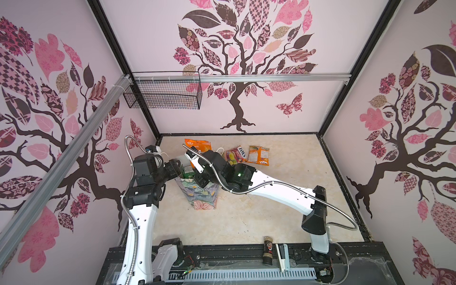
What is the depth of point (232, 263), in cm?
74.0
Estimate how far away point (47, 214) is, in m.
0.525
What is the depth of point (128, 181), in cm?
52.4
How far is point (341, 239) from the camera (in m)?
0.807
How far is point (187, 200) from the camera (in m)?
0.873
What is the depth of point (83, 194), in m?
0.652
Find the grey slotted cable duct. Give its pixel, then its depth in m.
(234, 274), 0.713 m
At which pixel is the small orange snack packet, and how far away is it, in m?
(260, 155), 1.080 m
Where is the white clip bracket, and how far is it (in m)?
(285, 265), 0.709 m
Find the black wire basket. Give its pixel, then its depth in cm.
(156, 89), 96.1 cm
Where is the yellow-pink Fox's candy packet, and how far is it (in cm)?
(235, 155), 106.4 cm
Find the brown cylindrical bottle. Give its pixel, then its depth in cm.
(267, 255), 73.3 cm
